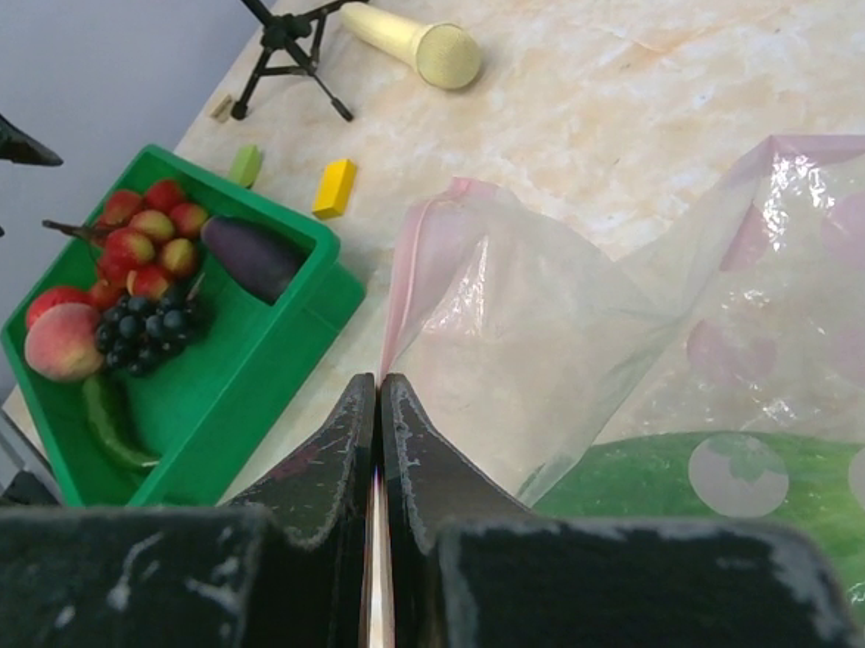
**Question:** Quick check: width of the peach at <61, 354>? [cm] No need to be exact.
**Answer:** 6 cm.

